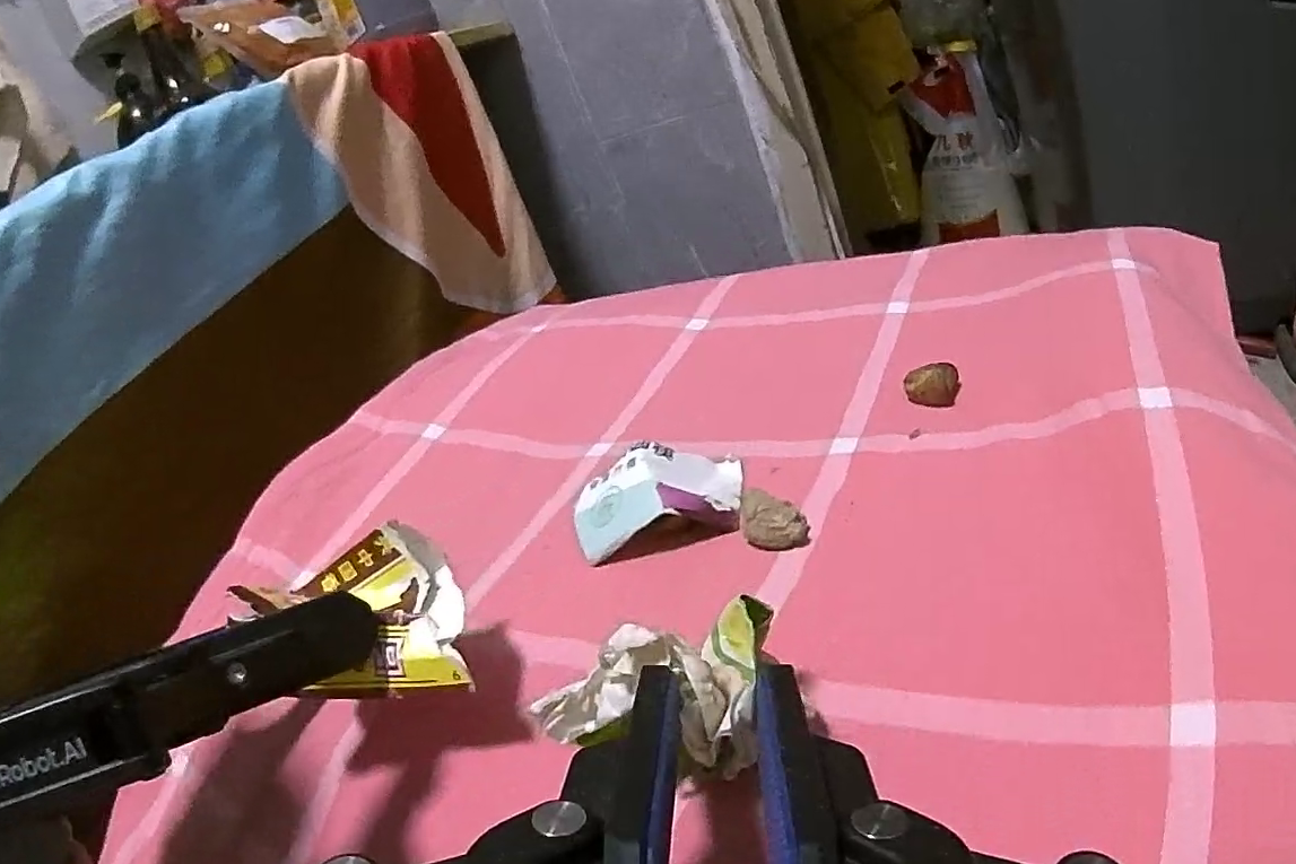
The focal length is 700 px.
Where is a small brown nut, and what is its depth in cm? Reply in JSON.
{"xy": [772, 524], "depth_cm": 20.0}
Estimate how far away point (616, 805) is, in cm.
8.3
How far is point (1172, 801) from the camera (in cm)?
9.9
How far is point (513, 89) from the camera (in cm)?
63.0
